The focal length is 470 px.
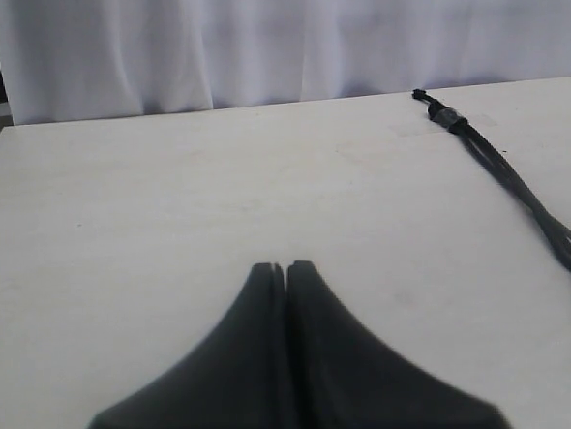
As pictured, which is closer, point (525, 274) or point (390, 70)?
point (525, 274)

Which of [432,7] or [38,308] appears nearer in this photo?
[38,308]

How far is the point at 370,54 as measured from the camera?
2.254ft

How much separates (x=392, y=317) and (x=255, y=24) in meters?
0.427

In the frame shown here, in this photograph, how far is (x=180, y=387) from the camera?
0.213ft

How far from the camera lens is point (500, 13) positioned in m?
0.692

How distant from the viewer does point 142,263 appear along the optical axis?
0.424 metres

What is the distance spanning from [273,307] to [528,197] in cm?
48.4

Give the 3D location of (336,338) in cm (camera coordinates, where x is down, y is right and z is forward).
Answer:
(2.0, 0.8, 8.0)

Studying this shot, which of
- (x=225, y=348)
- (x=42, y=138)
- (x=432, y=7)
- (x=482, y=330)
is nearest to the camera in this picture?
(x=225, y=348)

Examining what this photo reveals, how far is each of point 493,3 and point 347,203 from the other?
0.415m

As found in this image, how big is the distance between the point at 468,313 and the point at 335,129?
323 millimetres

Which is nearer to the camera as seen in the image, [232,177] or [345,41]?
[232,177]

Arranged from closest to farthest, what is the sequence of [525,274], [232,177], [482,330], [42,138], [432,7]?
[482,330], [525,274], [232,177], [42,138], [432,7]

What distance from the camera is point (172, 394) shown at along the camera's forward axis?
0.063m

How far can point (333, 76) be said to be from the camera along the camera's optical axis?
0.688 m

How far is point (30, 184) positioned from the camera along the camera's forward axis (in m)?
0.521

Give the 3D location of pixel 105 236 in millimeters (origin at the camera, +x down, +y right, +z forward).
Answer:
(21, -170, 452)

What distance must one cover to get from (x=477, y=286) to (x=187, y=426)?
395 millimetres

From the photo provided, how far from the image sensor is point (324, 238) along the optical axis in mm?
453

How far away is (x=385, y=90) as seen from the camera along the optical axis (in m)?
0.729

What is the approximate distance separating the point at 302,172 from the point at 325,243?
124 millimetres

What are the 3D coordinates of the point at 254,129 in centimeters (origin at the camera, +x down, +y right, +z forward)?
(-11.4, -4.2, 63.0)
